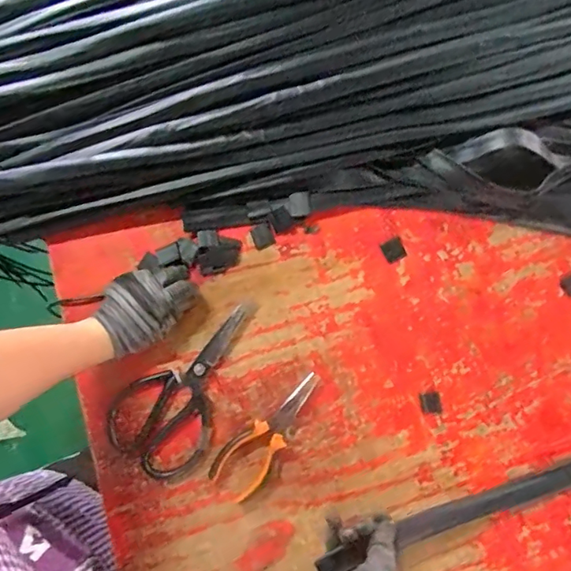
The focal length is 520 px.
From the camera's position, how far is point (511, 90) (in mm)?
639

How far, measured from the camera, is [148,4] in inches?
24.67

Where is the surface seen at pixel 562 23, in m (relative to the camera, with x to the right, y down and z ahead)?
(0.349, -0.330, 0.649)

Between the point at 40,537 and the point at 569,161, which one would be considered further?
the point at 569,161

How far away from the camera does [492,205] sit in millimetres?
632

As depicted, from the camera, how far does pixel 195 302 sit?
0.599 meters

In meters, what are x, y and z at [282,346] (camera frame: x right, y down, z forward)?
(-0.003, 0.073, 0.612)

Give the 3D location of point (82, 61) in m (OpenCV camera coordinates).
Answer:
(-0.241, -0.267, 0.612)

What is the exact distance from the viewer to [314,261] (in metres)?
0.631

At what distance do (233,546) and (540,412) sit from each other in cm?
38.3

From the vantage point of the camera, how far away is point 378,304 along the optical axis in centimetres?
62.0

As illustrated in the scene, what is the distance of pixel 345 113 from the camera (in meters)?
0.613

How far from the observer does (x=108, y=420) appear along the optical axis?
0.593 metres

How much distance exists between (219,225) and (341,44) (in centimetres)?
26.4

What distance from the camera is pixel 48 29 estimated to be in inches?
24.71

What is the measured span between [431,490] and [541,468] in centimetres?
12.9

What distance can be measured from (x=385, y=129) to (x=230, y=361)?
1.095ft

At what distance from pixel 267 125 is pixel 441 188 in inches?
8.83

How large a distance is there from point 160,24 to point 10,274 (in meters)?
0.453
